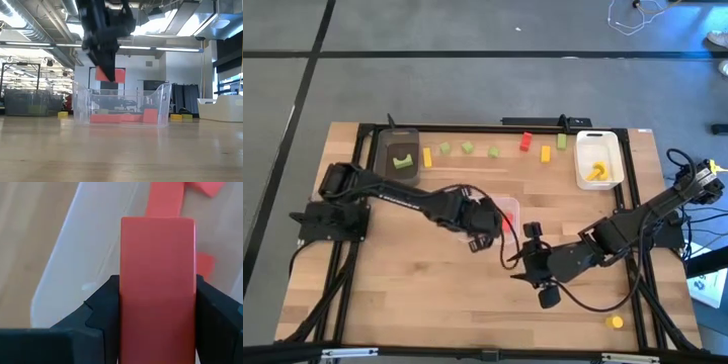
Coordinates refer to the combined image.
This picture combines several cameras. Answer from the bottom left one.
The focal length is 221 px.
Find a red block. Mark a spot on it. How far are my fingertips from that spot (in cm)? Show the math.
Where the fingertips would meet: at (150, 283), depth ≈ 11.0 cm
Red block: at (158, 257), depth ≈ 8.2 cm
Forward = object depth − fingertip depth = 8.2 − 11.0 = -2.8 cm
Right of the fingertips ≈ 0.0 cm
Down from the fingertips ≈ -1.4 cm
Straight-line distance = √(forward² + right² + down²) = √((-2.8)² + 0.0² + (-1.4)²) = 3.1 cm
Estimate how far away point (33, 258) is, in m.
0.247
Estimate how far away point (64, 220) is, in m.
0.240
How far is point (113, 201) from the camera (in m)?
0.226
